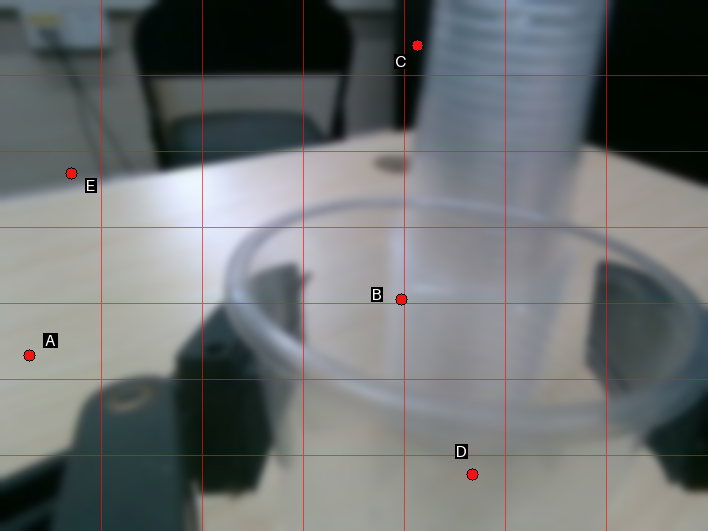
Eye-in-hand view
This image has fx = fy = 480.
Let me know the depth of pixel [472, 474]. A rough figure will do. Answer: 6 cm
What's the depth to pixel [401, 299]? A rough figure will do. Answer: 17 cm
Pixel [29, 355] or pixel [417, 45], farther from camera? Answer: pixel [417, 45]
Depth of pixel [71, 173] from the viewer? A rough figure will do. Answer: 134 cm
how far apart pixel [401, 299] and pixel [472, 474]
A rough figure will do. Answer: 11 cm
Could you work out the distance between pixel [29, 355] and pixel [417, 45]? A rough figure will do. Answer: 131 cm
